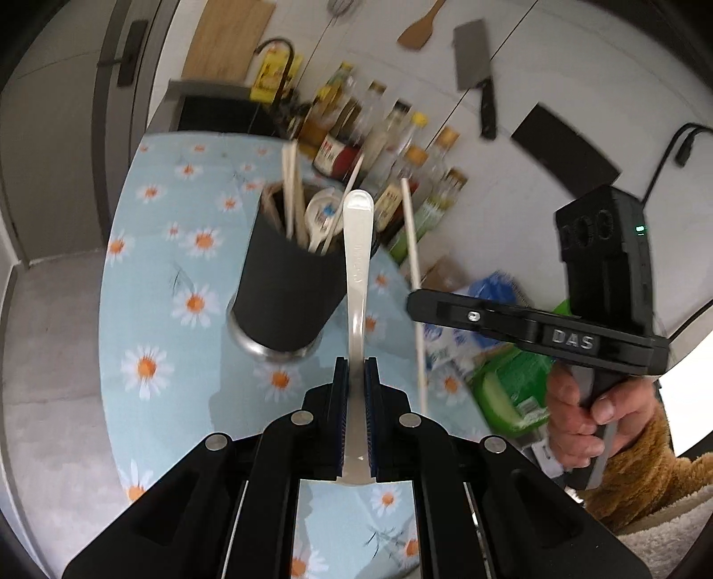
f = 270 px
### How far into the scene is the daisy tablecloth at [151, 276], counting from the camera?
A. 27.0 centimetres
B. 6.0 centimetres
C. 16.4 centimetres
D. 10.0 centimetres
A

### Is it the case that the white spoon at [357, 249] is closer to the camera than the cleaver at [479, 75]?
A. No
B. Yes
B

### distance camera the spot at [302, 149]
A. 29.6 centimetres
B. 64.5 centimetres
B

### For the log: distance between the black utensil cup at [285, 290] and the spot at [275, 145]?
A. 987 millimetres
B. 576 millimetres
B

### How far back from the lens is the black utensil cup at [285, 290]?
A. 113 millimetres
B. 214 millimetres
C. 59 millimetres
B

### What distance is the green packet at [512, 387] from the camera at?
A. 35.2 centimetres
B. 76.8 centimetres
A

